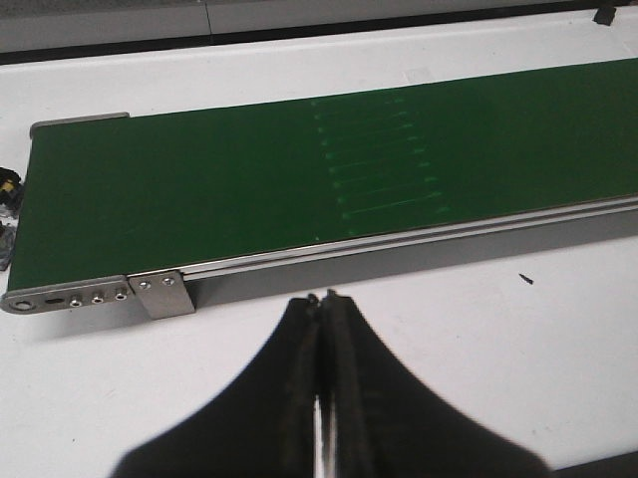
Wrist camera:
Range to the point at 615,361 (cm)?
38.6
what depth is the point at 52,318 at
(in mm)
388
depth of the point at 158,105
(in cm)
51.9
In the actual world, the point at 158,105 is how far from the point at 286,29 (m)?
0.181
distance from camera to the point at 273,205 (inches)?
14.5
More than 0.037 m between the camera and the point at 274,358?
yes
